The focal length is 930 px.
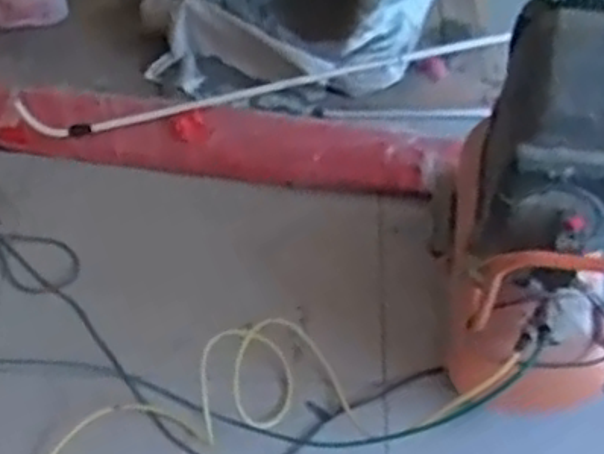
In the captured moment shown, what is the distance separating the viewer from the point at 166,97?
2113mm

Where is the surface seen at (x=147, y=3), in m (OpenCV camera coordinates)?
(-0.356, -0.512, 2.149)

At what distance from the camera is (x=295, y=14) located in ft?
7.831

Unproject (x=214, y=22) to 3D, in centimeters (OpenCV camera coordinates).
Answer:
(-19.8, -45.8, 210.9)

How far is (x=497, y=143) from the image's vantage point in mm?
1551

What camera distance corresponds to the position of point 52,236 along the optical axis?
1875mm

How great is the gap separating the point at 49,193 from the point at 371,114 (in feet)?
2.320

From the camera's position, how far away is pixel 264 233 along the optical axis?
180.0 centimetres

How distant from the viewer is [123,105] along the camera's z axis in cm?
206.9

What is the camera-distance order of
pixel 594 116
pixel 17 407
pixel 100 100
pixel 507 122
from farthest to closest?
1. pixel 100 100
2. pixel 17 407
3. pixel 507 122
4. pixel 594 116

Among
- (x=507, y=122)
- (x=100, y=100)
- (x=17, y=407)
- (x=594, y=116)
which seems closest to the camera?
(x=594, y=116)

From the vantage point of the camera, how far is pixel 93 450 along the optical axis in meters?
1.659

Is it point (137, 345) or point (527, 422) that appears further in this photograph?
point (137, 345)

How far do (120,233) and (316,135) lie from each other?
46.8cm

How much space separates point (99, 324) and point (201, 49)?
0.700m

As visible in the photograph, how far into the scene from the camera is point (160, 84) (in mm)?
2152

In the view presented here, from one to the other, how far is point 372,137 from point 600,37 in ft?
2.102

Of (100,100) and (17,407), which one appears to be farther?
(100,100)

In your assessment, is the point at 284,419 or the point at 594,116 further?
the point at 284,419

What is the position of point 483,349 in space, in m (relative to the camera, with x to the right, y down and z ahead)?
(0.274, 0.189, 1.447)

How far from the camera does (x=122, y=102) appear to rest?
6.777 ft

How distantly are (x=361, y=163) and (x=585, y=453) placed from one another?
73.9cm

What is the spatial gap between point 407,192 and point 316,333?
0.408 m
